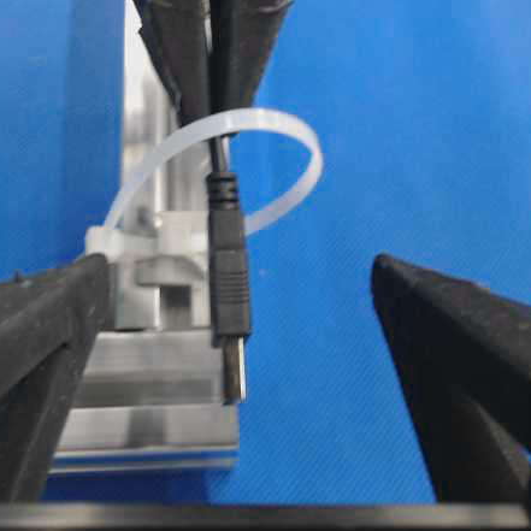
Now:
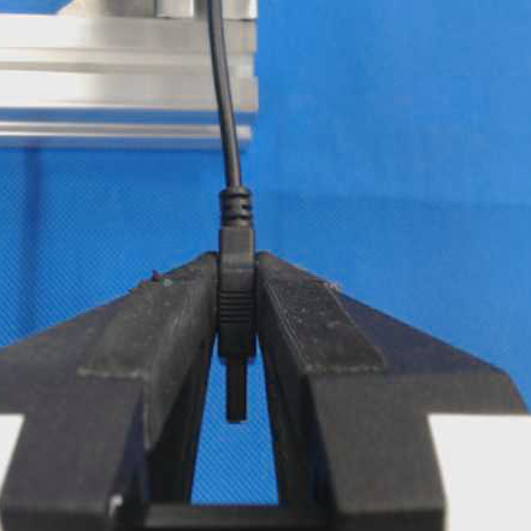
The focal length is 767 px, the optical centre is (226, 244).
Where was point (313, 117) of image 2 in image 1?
[313, 419]
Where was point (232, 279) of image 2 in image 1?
moved
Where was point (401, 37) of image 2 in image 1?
hidden
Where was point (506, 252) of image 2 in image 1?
out of view
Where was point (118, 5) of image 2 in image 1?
hidden
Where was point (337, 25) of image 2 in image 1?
[336, 299]
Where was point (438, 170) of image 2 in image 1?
hidden
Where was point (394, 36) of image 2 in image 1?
hidden
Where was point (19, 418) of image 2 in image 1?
out of view
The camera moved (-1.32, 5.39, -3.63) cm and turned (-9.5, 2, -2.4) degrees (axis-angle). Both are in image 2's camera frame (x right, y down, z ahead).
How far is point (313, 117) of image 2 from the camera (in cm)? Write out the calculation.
Match in image 1: (313, 419)
Lens distortion: small
Corrected for the turn = (313, 419) rotated by (9.5, -2, 2.4) degrees = (280, 291)
Parallax in y = 291 - 117 = 174 px
Pixels from centre = 291 - 244 = 47 px
Depth = (focal length · move down - pixels from centre · move ahead) / parallax = (767 · 5.39 - 47 · (-3.63)) / 174 = (4134.13 - (-170.61)) / 174 = 4304.74 / 174 = 24.7 cm
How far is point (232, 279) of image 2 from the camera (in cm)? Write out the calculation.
Match in image 1: it moved, so can't triangulate
Depth ≈ 14.8 cm
